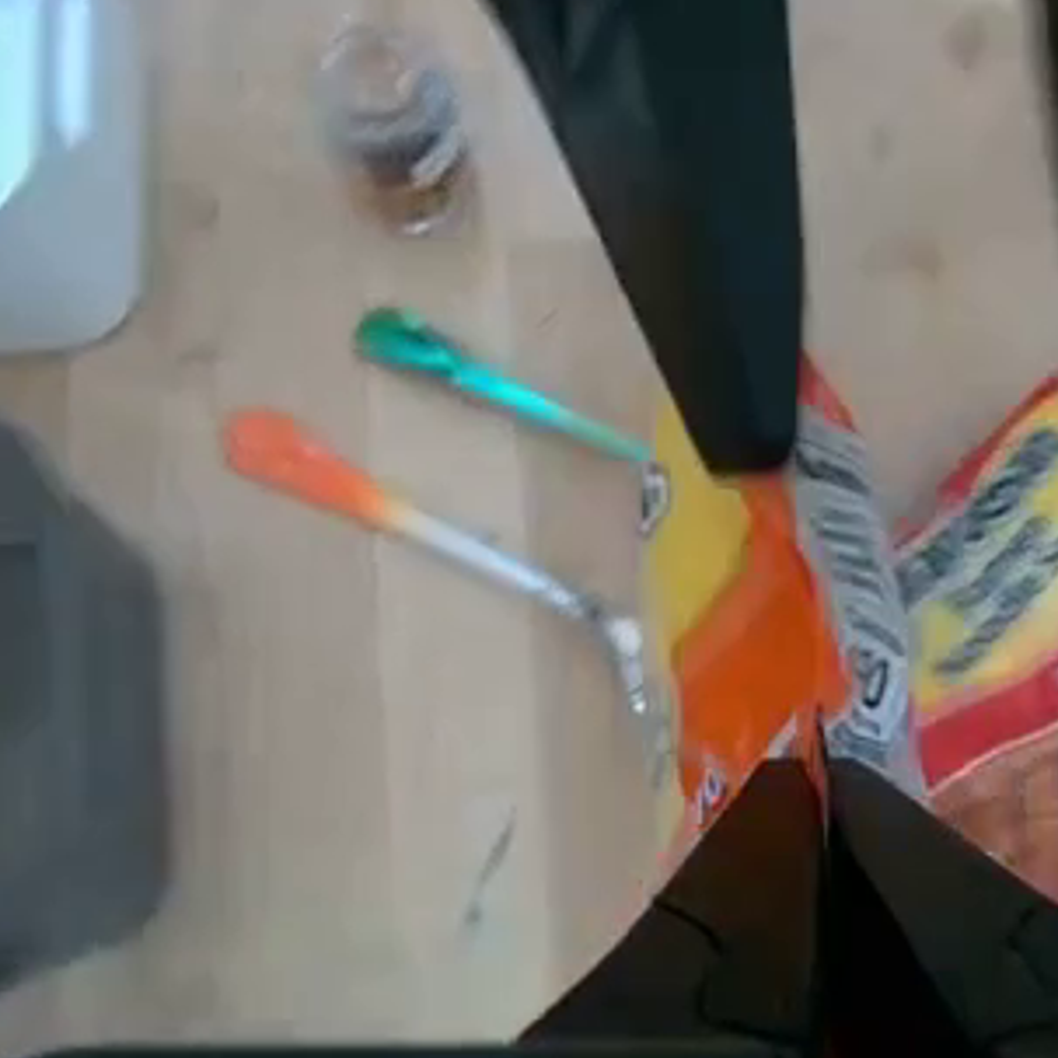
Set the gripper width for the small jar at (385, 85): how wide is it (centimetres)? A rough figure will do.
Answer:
roughly 4 centimeters
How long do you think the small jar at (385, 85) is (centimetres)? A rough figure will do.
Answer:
roughly 6 centimeters
